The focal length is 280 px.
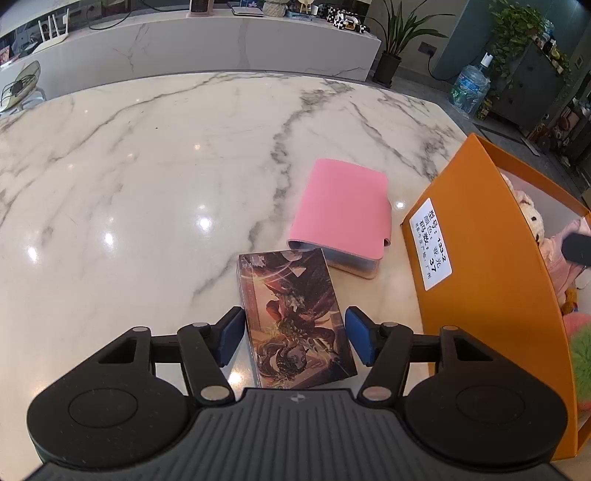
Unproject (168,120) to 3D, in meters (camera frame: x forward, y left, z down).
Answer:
(0.265, 0.145, -0.143)

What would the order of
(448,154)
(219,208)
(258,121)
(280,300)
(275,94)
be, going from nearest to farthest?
(280,300) → (219,208) → (258,121) → (275,94) → (448,154)

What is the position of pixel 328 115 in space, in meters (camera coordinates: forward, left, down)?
(0.333, -0.042, -0.171)

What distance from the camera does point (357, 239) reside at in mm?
200

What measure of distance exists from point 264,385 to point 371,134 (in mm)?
319

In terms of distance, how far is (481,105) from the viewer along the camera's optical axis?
1719mm

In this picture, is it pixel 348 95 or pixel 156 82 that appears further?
pixel 348 95

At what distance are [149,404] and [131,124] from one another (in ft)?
1.015

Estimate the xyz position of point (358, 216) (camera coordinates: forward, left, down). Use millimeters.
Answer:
(214, -48, -24)

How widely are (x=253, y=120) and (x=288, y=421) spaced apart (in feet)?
1.006

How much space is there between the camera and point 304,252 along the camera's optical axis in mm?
182

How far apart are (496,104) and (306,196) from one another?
102.20 inches

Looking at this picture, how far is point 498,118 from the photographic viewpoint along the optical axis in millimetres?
2017

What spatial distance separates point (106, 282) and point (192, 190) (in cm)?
10.5

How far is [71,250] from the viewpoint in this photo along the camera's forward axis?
16.4cm

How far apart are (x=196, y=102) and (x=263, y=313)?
0.278 metres

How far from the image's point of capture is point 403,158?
0.321 m

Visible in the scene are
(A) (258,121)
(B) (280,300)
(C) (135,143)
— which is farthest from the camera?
(A) (258,121)

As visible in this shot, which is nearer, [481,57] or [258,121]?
[258,121]

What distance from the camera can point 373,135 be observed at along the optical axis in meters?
0.333

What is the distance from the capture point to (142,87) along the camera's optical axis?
0.297 metres

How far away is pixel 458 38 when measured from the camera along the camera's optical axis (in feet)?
4.650

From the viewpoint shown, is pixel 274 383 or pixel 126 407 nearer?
pixel 126 407
